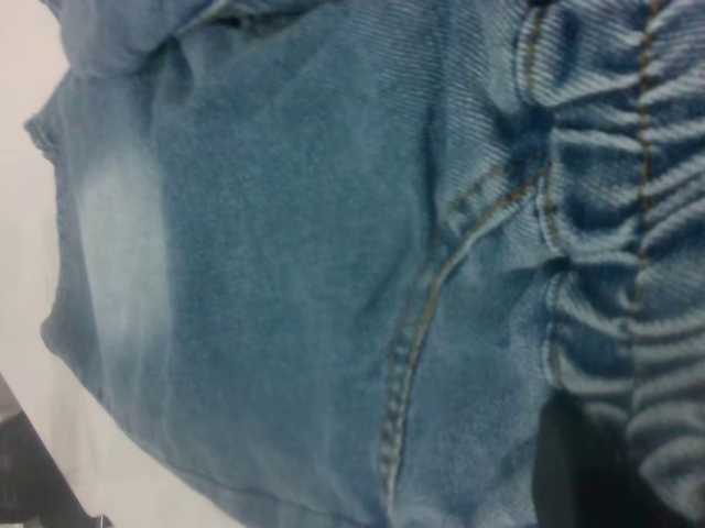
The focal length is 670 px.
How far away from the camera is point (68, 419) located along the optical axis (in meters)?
0.534

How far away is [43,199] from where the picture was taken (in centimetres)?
54.1

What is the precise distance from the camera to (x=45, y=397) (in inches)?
23.56

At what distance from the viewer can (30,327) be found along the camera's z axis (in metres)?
0.626

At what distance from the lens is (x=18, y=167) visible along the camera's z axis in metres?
0.609

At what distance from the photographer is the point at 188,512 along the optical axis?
0.339m
